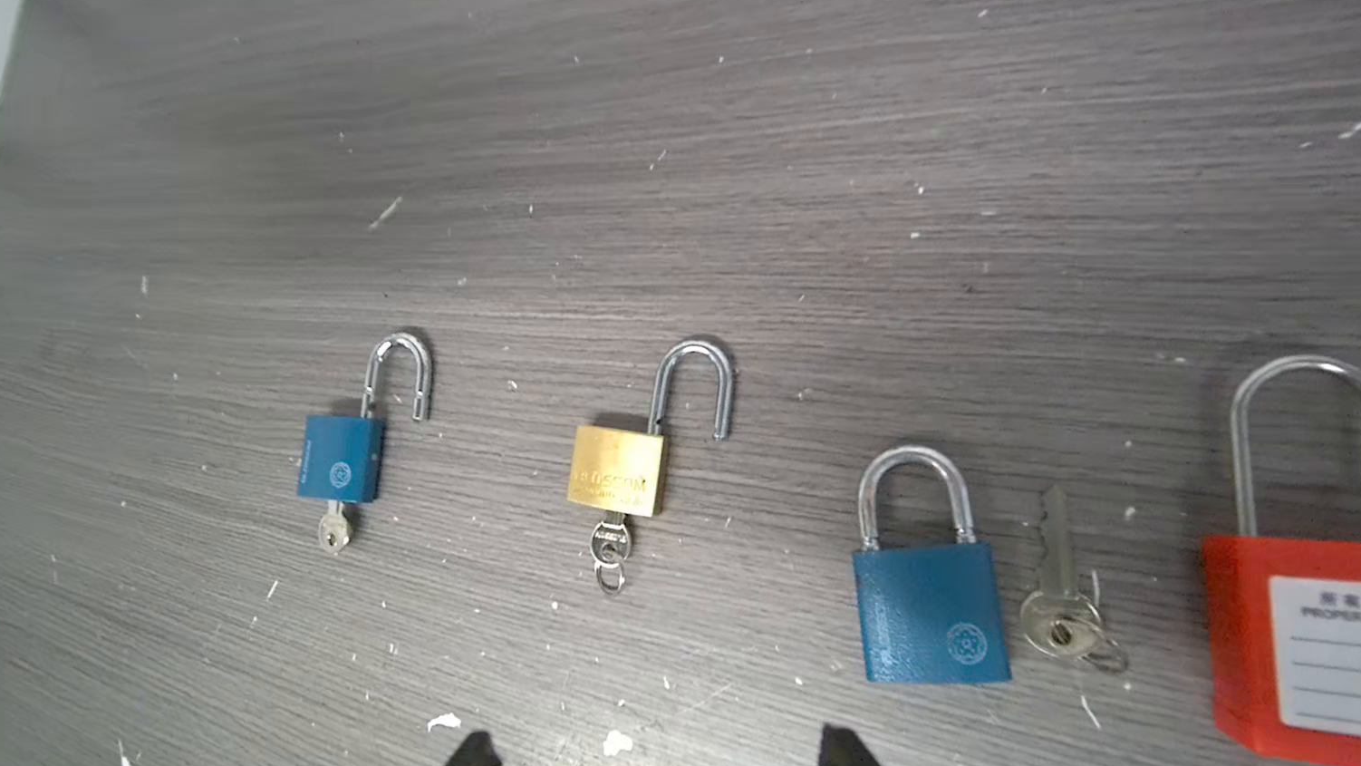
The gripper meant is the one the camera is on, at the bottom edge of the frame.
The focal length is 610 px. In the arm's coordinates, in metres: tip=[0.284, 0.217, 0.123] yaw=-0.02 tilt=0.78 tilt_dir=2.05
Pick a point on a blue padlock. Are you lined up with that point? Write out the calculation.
Blue padlock: pixel (927, 590)
Going straight down, the gripper lands at: (806, 648)
Gap right in the picture ≈ 0.038 m
Gap up in the picture ≈ 0.019 m
Picture right, in the arm's axes = (cos(yaw), sin(yaw)) = (cos(-0.02), sin(-0.02)) = (1.000, -0.020)
Picture up, in the arm's axes = (-sin(yaw), cos(yaw)) = (0.020, 1.000)
Move = gap right * picture right + gap up * picture up = 0.038 * (1.000, -0.020) + 0.019 * (0.020, 1.000) = (0.038, 0.018) m
Goal = tip + move = (0.284, 0.217) + (0.038, 0.018) = (0.322, 0.235) m
Length of the move = sqrt(0.038^2 + 0.018^2) = 0.042 m
Lined up (within 0.02 m)? 0.042 >= 0.02, so no
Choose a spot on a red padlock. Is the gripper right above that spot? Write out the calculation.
Red padlock: pixel (1344, 646)
Going straight down, the gripper lands at: (806, 648)
Gap right in the picture ≈ 0.122 m
Gap up in the picture ≈ 0.009 m
Picture right, in the arm's axes = (cos(yaw), sin(yaw)) = (cos(-0.02), sin(-0.02)) = (1.000, -0.020)
Picture up, in the arm's axes = (-sin(yaw), cos(yaw)) = (0.020, 1.000)
Move = gap right * picture right + gap up * picture up = 0.122 * (1.000, -0.020) + 0.009 * (0.020, 1.000) = (0.122, 0.007) m
Goal = tip + move = (0.284, 0.217) + (0.122, 0.007) = (0.406, 0.224) m
Length of the move = sqrt(0.122^2 + 0.007^2) = 0.122 m
Lined up (within 0.02 m)? 0.122 >= 0.02, so no
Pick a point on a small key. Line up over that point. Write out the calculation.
Small key: pixel (334, 526)
Going straight down, the gripper lands at: (806, 648)
Gap right in the picture ≈ -0.199 m
Gap up in the picture ≈ 0.039 m
Picture right, in the arm's axes = (cos(yaw), sin(yaw)) = (cos(-0.02), sin(-0.02)) = (1.000, -0.020)
Picture up, in the arm's axes = (-sin(yaw), cos(yaw)) = (0.020, 1.000)
Move = gap right * picture right + gap up * picture up = -0.199 * (1.000, -0.020) + 0.039 * (0.020, 1.000) = (-0.198, 0.043) m
Goal = tip + move = (0.284, 0.217) + (-0.198, 0.043) = (0.086, 0.260) m
Length of the move = sqrt((-0.198)^2 + 0.043^2) = 0.203 m
Lined up before the move (within 0.02 m)? 0.203 >= 0.02, so no
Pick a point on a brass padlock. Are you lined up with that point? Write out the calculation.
Brass padlock: pixel (612, 480)
Going straight down, the gripper lands at: (806, 648)
Gap right in the picture ≈ -0.063 m
Gap up in the picture ≈ 0.052 m
Picture right, in the arm's axes = (cos(yaw), sin(yaw)) = (cos(-0.02), sin(-0.02)) = (1.000, -0.020)
Picture up, in the arm's axes = (-sin(yaw), cos(yaw)) = (0.020, 1.000)
Move = gap right * picture right + gap up * picture up = -0.063 * (1.000, -0.020) + 0.052 * (0.020, 1.000) = (-0.062, 0.053) m
Goal = tip + move = (0.284, 0.217) + (-0.062, 0.053) = (0.222, 0.270) m
Length of the move = sqrt((-0.062)^2 + 0.053^2) = 0.082 m
Lined up (within 0.02 m)? 0.082 >= 0.02, so no
